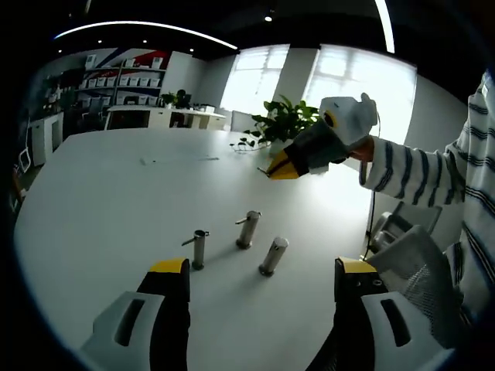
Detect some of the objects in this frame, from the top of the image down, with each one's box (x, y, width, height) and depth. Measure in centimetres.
- white storage box: [139, 77, 11, 10]; 301.5 cm
- green potted plant: [230, 95, 88, 60]; 80.5 cm
- white storage box: [148, 97, 9, 10]; 352.6 cm
- white desk: [105, 105, 121, 25]; 220.4 cm
- silver metal cylinder: [236, 211, 25, 39]; 25.5 cm
- silver metal cylinder: [182, 230, 28, 41]; 17.1 cm
- silver metal cylinder: [258, 237, 30, 40]; 19.8 cm

